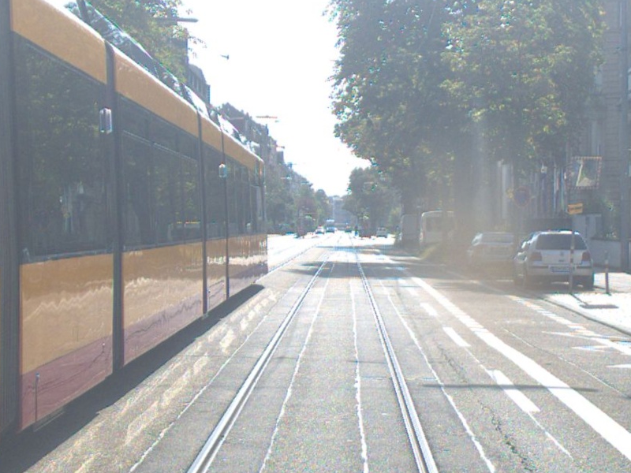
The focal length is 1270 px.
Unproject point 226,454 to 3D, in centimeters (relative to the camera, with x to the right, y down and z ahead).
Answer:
(-59, 139, 852)

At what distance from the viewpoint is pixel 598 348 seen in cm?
1684

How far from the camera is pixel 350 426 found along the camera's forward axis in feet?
31.4

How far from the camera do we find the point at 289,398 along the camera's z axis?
11000mm

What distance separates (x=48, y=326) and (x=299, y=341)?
8.52 metres

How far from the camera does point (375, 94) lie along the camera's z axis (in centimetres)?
6175

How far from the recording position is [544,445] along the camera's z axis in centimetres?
892

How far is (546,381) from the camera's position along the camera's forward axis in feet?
41.1

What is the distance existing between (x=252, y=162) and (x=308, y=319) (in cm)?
670

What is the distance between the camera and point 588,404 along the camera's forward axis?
1097cm

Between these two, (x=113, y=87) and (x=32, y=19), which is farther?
(x=113, y=87)

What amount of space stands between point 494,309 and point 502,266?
56.1 ft

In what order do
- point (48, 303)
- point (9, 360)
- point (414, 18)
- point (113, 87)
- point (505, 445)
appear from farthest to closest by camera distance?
point (414, 18)
point (113, 87)
point (505, 445)
point (48, 303)
point (9, 360)

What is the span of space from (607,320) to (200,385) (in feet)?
39.9

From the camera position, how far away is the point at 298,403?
10813mm

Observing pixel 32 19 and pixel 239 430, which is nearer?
pixel 32 19

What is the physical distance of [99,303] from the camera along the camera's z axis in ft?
31.7

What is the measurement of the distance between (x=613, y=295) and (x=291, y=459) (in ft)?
70.1

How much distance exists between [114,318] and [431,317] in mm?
11777

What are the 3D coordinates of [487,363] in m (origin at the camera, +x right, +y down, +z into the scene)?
(1.92, 1.35, 14.14)

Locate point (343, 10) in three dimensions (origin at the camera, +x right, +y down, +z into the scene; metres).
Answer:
(1.18, -9.02, 53.30)

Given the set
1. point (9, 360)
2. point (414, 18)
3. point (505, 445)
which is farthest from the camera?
point (414, 18)

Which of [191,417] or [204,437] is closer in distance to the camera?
[204,437]
